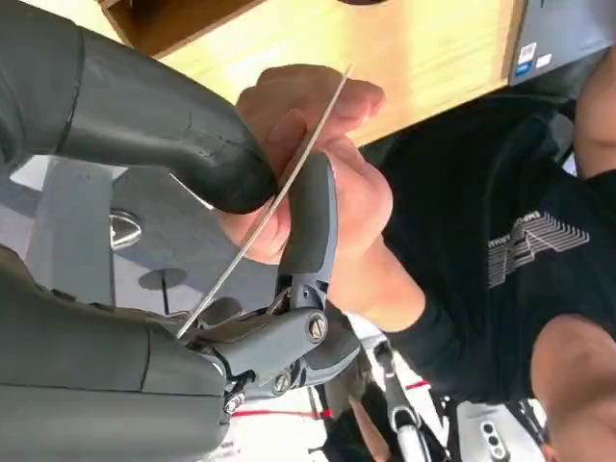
<question>Can you estimate how far the point at (x=462, y=432) is from the point at (x=492, y=412)? (in m) No need to be exact. Format: JSON</question>
<answer>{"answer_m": 0.13}</answer>
<question>Quick check: how far is the point at (x=602, y=309) from the point at (x=525, y=180)? (in m) No need to be exact. Format: JSON</question>
<answer>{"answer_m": 0.24}</answer>
<question>depth of the point at (x=525, y=180)
(in m) No need to be exact. Format: JSON</question>
<answer>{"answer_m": 0.76}</answer>
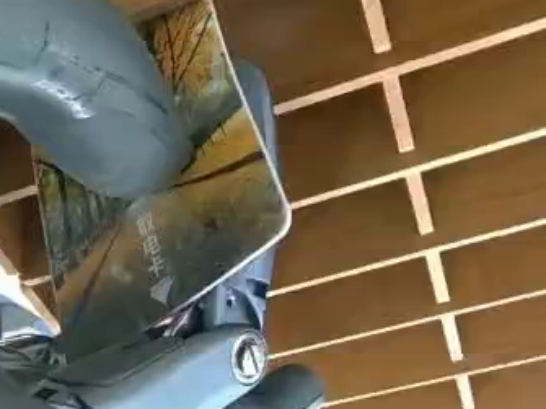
<question>Can you estimate how far the point at (x=310, y=238) is from the point at (x=435, y=39)? (in m) No need to be exact. Format: JSON</question>
<answer>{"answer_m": 0.07}</answer>
<question>Quick check: how far is the point at (x=290, y=263) from the point at (x=315, y=83)? (in m) No need to be exact. Format: JSON</question>
<answer>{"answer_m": 0.06}</answer>
<question>depth of the point at (x=310, y=238)
(in m) No need to be exact. Format: JSON</question>
<answer>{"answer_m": 0.20}</answer>
